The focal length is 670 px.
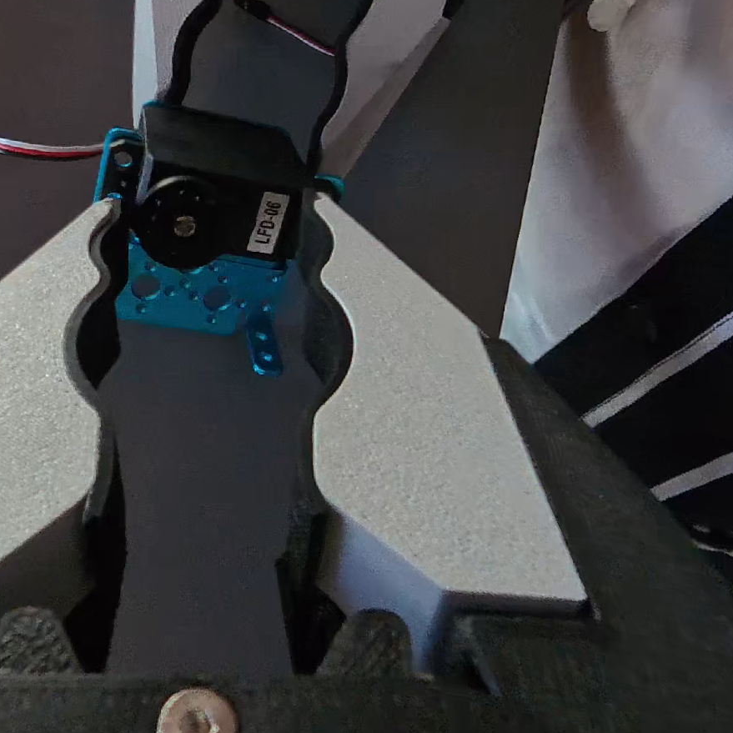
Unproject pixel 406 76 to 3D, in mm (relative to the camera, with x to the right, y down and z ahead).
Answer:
(10, -77, 173)

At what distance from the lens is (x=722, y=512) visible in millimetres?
275

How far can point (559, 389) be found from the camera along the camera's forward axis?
1.027 feet

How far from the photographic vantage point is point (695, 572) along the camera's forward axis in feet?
0.25

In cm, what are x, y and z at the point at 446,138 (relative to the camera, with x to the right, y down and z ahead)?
(2.6, -7.9, 23.1)

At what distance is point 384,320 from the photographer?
100 millimetres

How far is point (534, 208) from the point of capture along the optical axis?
30.4 centimetres

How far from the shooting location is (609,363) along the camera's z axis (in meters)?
0.29

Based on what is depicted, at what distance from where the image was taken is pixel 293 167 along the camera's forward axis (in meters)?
0.15

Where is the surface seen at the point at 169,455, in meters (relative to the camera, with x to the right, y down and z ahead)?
(-0.057, 0.025, 0.190)

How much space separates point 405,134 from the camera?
22.8cm

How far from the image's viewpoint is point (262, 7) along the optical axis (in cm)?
22.4
